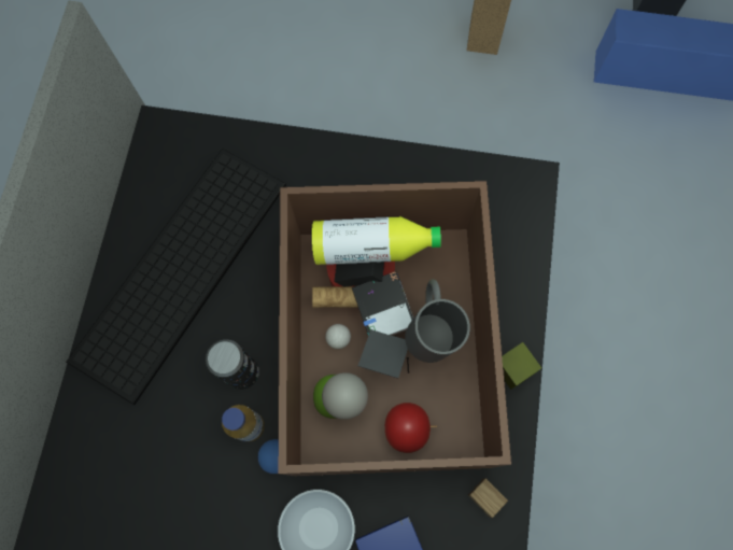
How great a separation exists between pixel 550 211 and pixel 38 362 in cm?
84.2

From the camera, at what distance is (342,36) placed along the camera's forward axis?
239.0 centimetres

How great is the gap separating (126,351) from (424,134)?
143.7 centimetres

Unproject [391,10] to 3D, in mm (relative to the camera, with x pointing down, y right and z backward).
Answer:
(-932, 88, -2418)

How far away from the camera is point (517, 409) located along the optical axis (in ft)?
3.49

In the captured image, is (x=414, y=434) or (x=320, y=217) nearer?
(x=414, y=434)

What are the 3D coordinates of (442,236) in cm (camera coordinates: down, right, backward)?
(-6.5, 12.9, -114.9)

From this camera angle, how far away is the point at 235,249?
44.84 inches

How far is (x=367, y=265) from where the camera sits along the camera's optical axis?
3.282 ft

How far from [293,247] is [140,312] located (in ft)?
0.91

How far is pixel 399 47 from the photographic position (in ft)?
7.78

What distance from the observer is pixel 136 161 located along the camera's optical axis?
1.21 meters

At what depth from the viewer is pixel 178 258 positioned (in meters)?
1.13

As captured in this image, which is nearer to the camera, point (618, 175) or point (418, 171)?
point (418, 171)

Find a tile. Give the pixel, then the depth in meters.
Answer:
(383,353), 0.978 meters

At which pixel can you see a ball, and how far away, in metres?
[338,336], 1.062 metres

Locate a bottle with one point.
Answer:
(370, 240)

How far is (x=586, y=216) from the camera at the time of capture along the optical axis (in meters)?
2.17

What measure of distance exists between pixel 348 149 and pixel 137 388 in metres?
0.53
